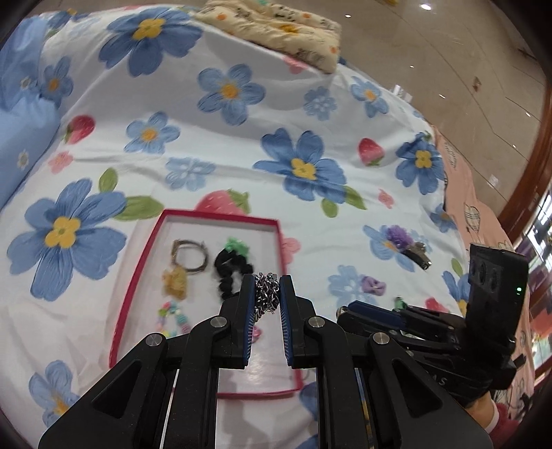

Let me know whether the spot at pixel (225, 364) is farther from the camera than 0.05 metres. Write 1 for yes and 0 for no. 1
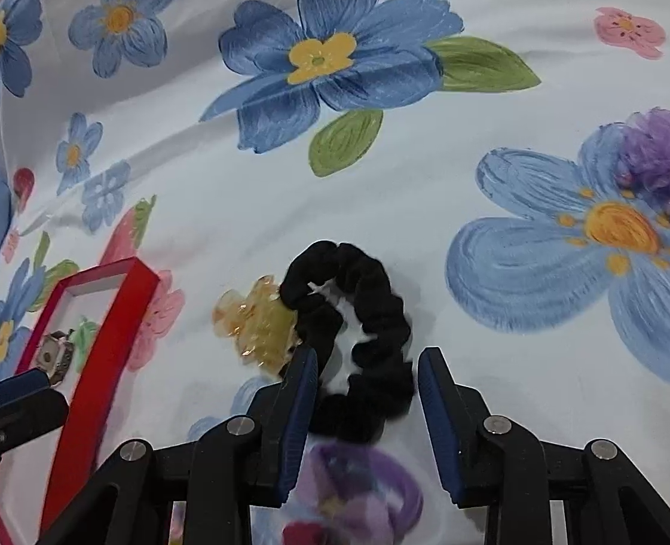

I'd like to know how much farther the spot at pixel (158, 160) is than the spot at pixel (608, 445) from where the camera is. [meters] about 0.299 metres
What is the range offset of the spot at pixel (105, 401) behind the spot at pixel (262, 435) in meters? about 0.127 metres
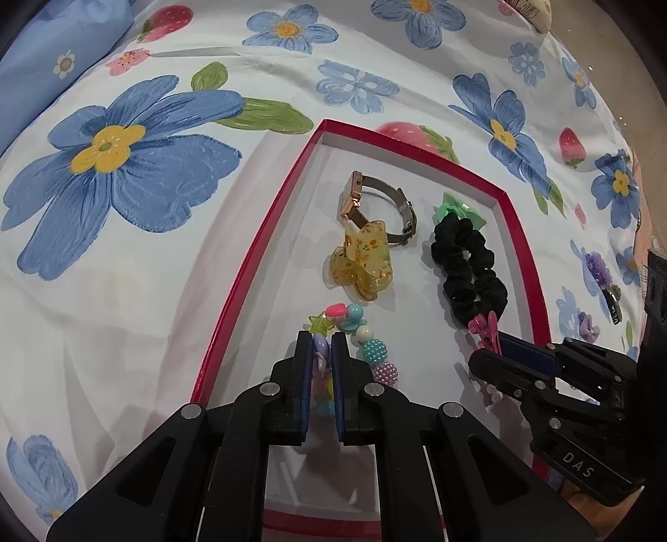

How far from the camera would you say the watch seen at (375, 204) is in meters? about 0.196 metres
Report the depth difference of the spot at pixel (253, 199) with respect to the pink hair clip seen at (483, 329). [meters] about 0.037 metres
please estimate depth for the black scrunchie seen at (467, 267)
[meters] about 0.159 metres
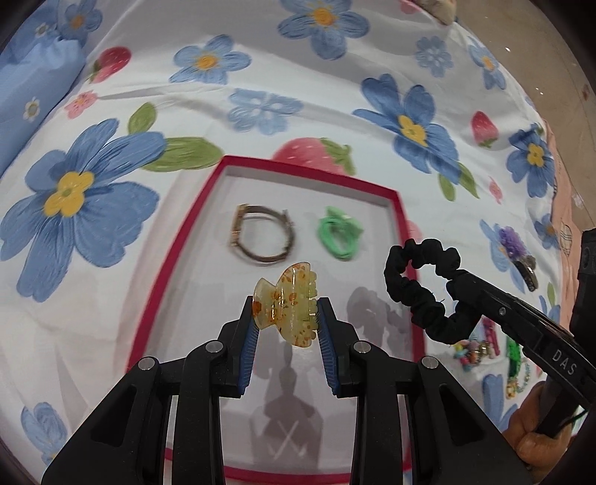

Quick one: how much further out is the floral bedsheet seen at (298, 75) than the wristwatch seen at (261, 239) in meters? about 0.121 metres
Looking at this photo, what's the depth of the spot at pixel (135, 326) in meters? about 0.149 metres
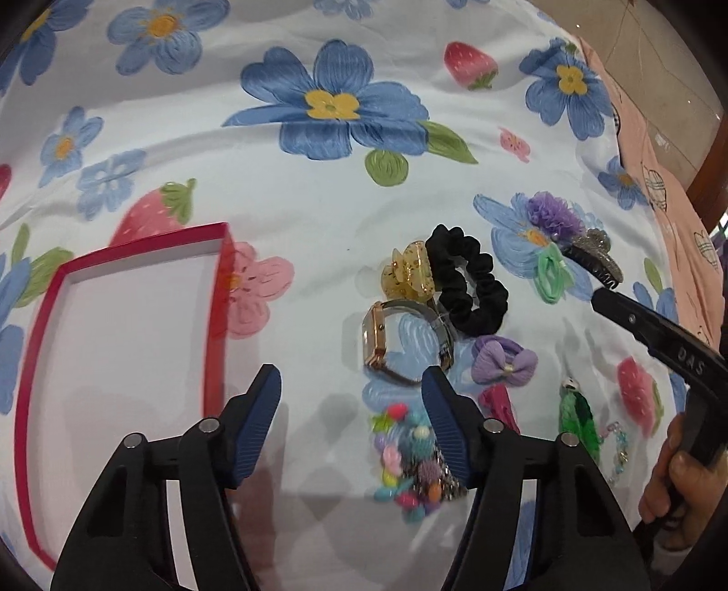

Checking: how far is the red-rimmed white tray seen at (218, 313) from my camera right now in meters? about 0.159 metres
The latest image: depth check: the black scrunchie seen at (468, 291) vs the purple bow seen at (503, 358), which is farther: the black scrunchie
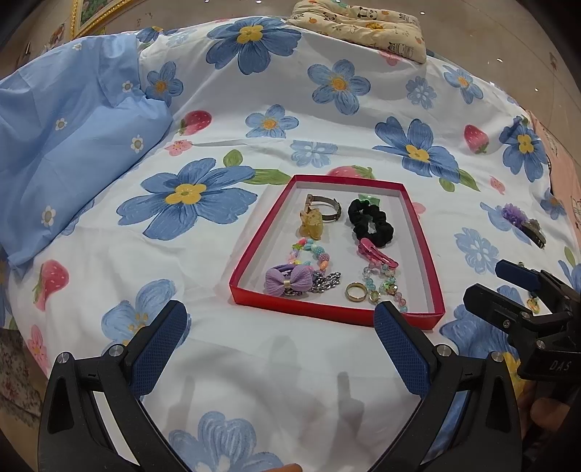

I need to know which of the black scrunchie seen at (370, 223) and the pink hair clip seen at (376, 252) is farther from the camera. the black scrunchie
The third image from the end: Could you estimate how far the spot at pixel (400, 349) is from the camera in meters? about 0.172 metres
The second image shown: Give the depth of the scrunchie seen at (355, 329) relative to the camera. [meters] about 0.167 metres
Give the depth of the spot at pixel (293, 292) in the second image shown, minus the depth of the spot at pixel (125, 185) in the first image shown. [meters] -0.208 metres
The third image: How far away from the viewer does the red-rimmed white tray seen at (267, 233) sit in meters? about 0.139 metres
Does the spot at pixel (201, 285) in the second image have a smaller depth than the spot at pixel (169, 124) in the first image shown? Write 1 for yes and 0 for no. 1
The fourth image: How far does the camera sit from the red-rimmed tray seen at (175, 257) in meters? about 0.173 metres
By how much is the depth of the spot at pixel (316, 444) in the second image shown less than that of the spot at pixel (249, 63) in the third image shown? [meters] 0.102 metres
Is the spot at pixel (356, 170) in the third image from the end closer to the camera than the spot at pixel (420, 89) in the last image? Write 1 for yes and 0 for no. 1
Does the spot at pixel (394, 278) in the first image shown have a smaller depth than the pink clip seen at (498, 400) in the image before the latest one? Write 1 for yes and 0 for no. 0
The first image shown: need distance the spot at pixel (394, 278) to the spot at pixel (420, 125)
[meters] about 0.722 metres
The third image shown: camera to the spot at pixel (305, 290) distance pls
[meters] about 0.146 metres
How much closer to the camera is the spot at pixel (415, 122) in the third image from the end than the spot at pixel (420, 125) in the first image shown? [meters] 0.264 metres
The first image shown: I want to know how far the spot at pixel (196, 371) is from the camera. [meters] about 0.052 metres
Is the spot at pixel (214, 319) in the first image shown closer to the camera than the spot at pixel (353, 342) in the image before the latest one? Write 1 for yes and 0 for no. 1
